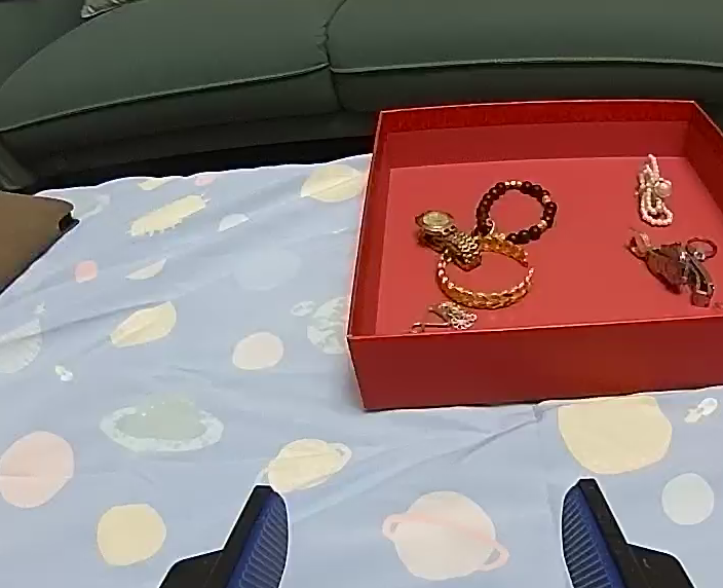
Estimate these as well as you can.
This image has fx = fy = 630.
(1) Length of the straight line joining the surface at (x=651, y=543) and the surface at (x=264, y=92)? (in cm) Leave out the unit.
Solution: 91.5
(2) what is distance of the surface at (x=264, y=92) to the camera
(in cm) Leave out the unit.
Solution: 98.6
(3) Depth reading at the surface at (x=0, y=524)? (in cm) Leave out the unit.
Solution: 28.0
(4) From where the camera is, is the surface at (x=651, y=543) the more distant one compared to the surface at (x=347, y=518)? Reply YES or NO.
Solution: NO
(5) What distance is the surface at (x=540, y=257) from the camera at? (in cm) Leave out the unit.
Solution: 37.5
(6) How do the surface at (x=274, y=53) and the surface at (x=368, y=534) compare, which is closer to the camera?
Solution: surface at (x=368, y=534)
(7) Please compute the straight-line distance between the surface at (x=347, y=518) and the surface at (x=368, y=534). (in cm) Leave out the unit.
Solution: 1.2
(8) Please compute the straight-line distance between the surface at (x=540, y=257) and the surface at (x=274, y=53). (in cm) Leave out the unit.
Solution: 73.6
